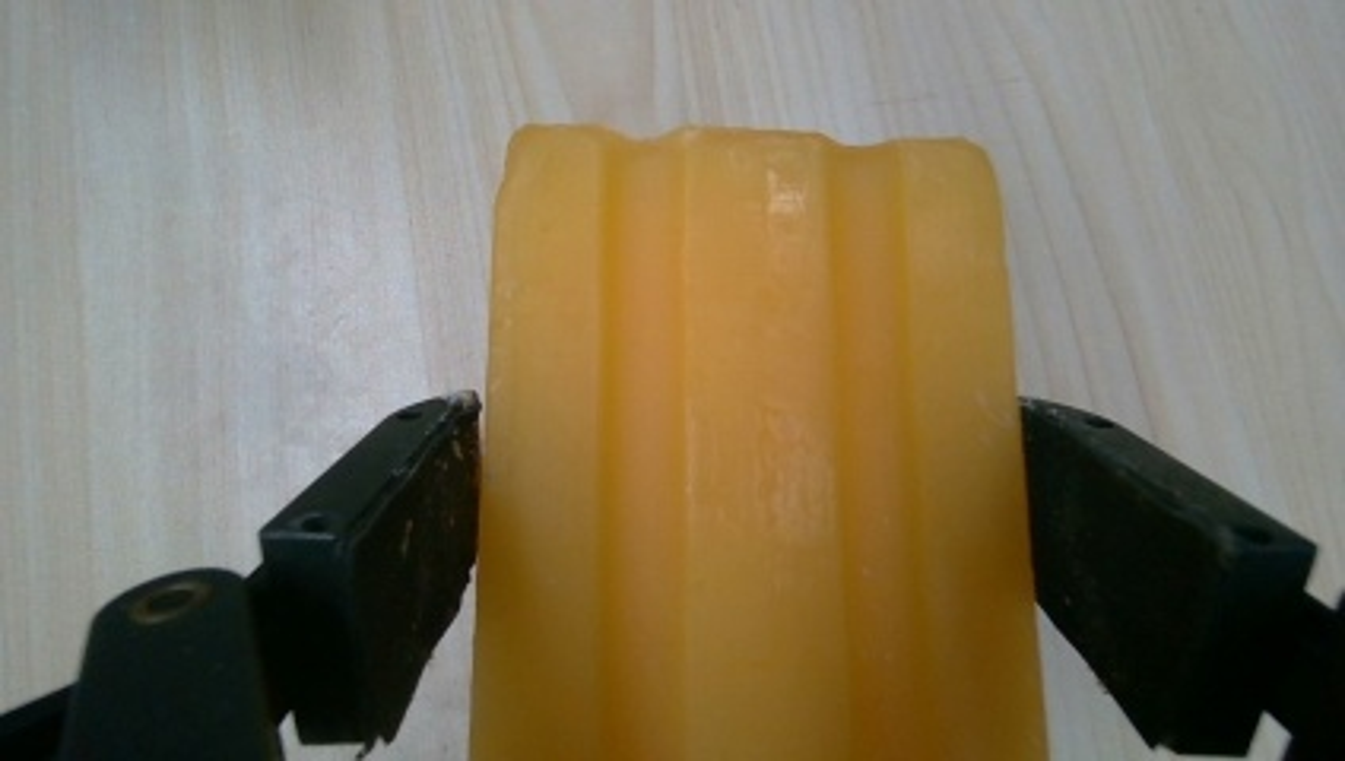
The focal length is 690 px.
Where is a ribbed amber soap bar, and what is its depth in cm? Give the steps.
Location: (753, 591)
Opposite edges: (486, 443), (1019, 443)
Apparent span = 1019 - 486 = 533 px
Real span ≈ 6.3 cm
Distance from the camera = focal length · real span / apparent span = 690 · 6.3 / 533 = 8.2 cm
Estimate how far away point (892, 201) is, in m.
0.086
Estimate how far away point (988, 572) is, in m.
0.078
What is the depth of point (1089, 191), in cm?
19.3
